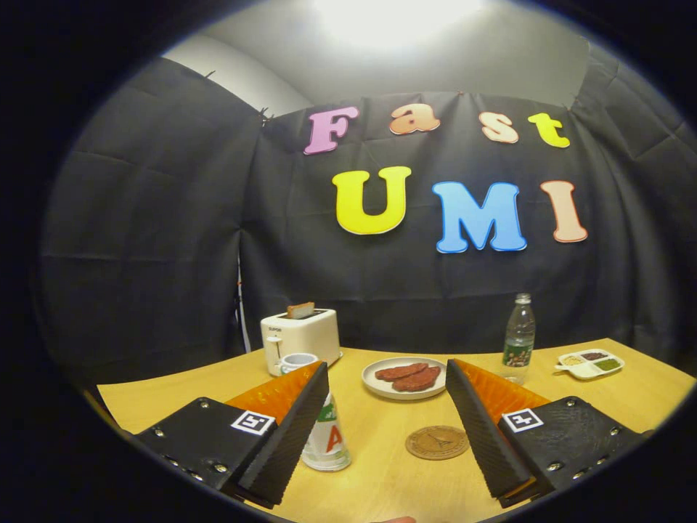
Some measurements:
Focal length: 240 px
### Where in the image do you see a coaster, and how far from the camera (in centimeters)? Don't guess: give "skip" if it isn't shown.
(x=435, y=442), 19.3 centimeters

### camera to the spot at (x=259, y=229) distance pls
About 93.8 centimeters.

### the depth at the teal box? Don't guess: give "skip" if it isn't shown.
skip

### How far is the spot at (x=311, y=101) from where the picture was taken?
About 119.9 centimeters.

### Find a bottle and give the pixel. Don't guess: give "skip" if it isn't shown.
(x=519, y=338)

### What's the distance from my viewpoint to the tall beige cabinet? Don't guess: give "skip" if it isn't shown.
skip

